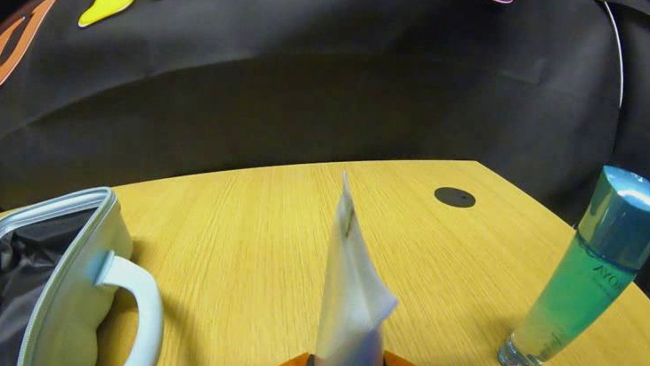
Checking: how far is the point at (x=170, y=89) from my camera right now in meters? 0.333
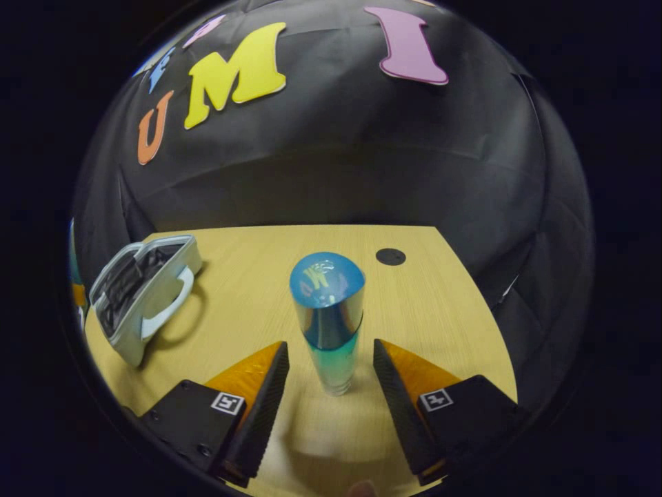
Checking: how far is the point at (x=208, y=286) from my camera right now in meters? 0.376
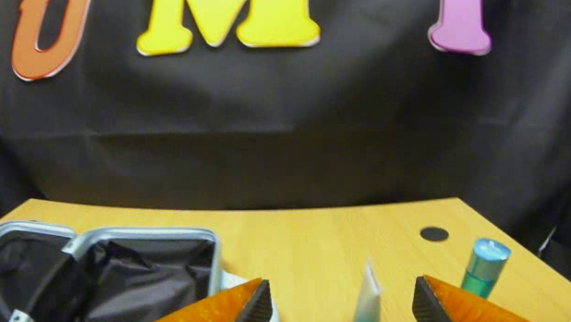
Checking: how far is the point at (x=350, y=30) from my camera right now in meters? 0.466
